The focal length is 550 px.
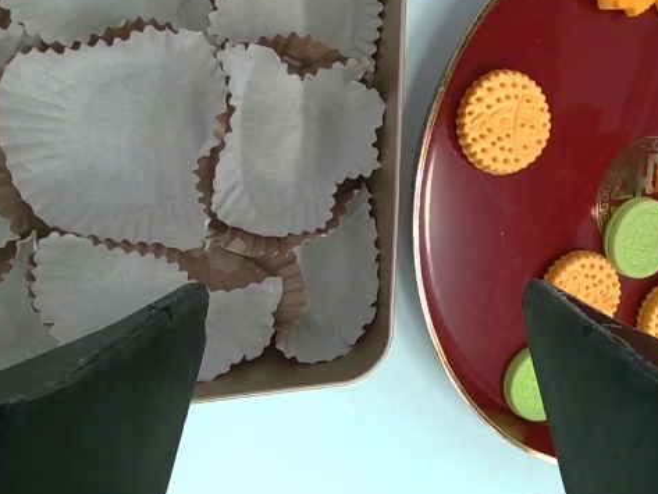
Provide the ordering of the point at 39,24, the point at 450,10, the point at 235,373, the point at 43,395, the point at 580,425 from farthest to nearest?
1. the point at 450,10
2. the point at 235,373
3. the point at 39,24
4. the point at 580,425
5. the point at 43,395

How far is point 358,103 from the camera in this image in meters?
0.210

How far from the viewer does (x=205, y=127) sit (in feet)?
0.684

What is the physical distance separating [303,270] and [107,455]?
14.4 cm

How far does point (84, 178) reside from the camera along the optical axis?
0.714ft

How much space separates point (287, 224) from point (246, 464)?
124 mm

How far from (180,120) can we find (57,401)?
0.511 feet

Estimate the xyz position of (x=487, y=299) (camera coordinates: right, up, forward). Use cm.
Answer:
(8.2, -2.7, 27.7)

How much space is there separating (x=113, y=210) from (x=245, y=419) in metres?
0.116

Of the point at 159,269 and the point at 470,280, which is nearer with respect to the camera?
the point at 159,269

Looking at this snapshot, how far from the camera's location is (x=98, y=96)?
0.702ft

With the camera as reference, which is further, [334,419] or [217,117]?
[334,419]

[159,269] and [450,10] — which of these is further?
[450,10]

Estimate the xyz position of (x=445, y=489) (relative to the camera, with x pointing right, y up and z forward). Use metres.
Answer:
(0.066, -0.136, 0.303)

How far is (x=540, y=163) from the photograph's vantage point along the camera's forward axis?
266mm

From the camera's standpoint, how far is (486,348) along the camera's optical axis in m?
0.284

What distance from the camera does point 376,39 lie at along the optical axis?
0.691 feet

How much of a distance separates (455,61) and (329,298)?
114mm

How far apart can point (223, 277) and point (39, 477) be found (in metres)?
0.151

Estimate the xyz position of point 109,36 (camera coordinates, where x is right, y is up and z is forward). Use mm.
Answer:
(-77, 74, 193)

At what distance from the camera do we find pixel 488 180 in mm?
261

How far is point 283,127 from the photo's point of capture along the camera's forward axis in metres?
0.229

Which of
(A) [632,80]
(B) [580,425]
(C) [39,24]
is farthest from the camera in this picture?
(A) [632,80]
